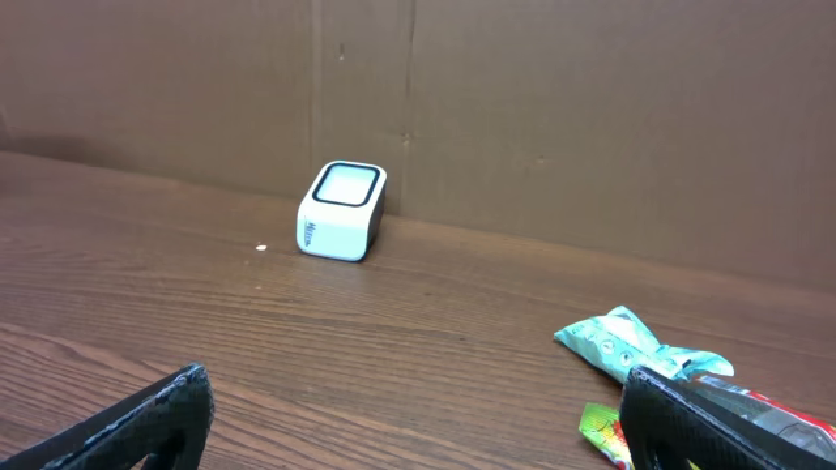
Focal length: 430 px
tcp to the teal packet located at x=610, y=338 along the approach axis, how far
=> About 22.0 centimeters, forward only.
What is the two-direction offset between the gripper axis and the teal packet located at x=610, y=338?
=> The gripper should go 16.6 centimeters to the right and 16.0 centimeters down.
